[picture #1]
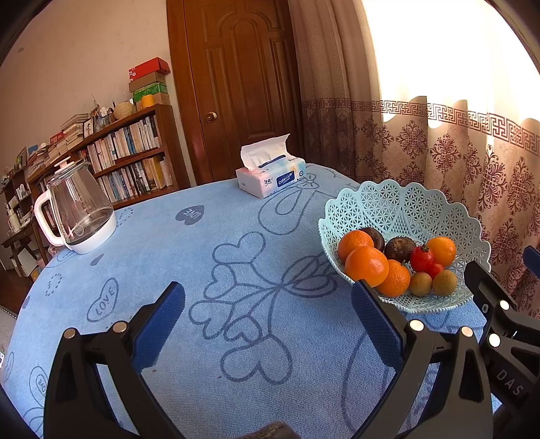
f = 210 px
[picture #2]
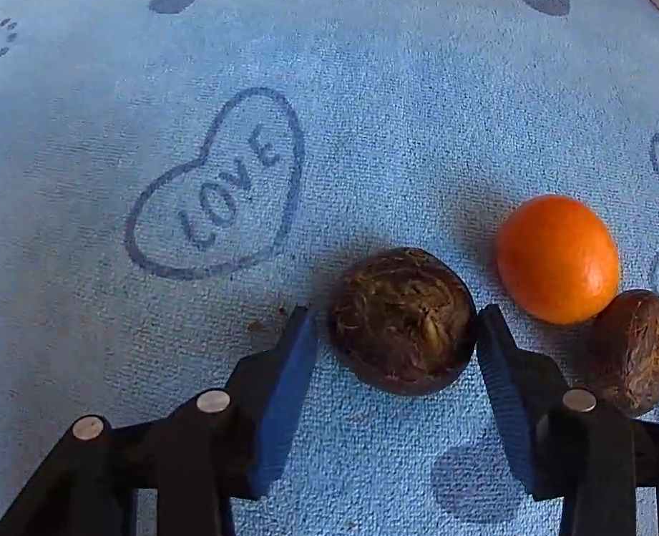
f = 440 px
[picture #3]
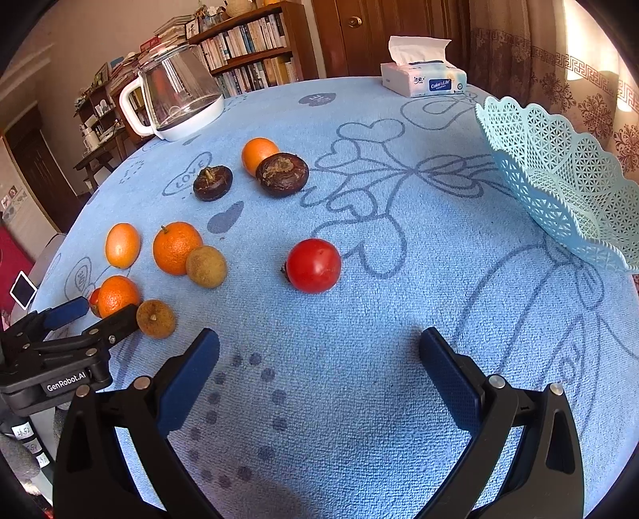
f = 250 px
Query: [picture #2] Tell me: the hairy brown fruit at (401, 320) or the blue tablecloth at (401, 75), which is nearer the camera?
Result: The hairy brown fruit is in front.
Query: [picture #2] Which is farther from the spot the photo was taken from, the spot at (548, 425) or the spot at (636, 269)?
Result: I think the spot at (636, 269).
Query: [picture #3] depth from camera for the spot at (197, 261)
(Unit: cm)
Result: Its depth is about 13.8cm.
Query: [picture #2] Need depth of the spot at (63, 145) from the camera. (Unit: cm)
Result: 15.2cm from the camera.
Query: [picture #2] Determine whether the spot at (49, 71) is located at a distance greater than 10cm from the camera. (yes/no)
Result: Yes.
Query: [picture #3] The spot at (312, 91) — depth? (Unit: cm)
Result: The depth is 36.6cm.
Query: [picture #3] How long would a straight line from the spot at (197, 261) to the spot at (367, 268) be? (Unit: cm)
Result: 10.2cm
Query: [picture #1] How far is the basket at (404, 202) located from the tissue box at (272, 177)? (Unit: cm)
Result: It comes to 24.6cm.
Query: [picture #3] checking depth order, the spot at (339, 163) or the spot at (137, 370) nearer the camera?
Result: The spot at (137, 370) sits closer.
